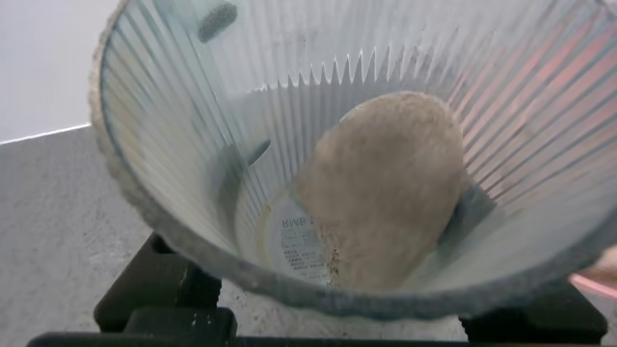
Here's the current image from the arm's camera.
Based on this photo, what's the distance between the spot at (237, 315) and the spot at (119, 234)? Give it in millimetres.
171 mm.
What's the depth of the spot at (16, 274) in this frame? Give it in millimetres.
349 mm.
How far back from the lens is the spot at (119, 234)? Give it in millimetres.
333 mm.
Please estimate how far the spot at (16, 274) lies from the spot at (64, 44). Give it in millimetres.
261 mm.
